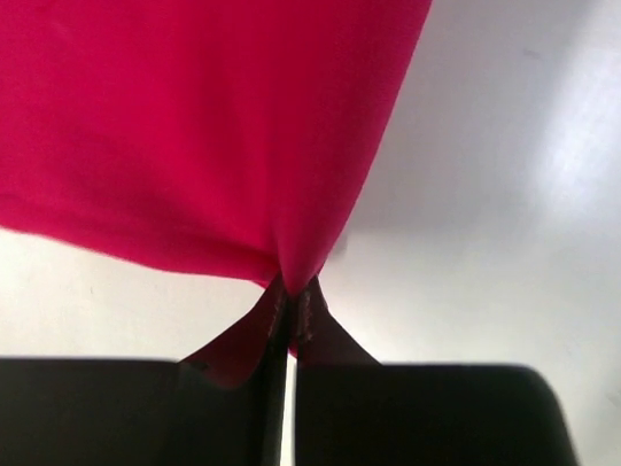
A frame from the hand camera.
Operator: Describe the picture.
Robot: A close-up shows a piece of red fabric pinched between two dark gripper fingers above a pale, shiny surface.
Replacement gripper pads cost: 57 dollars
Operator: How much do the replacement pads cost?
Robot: The replacement pads cost 57 dollars.
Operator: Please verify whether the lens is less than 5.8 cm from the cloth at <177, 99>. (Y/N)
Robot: N
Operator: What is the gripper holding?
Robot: A piece of fabric
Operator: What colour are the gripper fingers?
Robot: The gripper fingers are black.
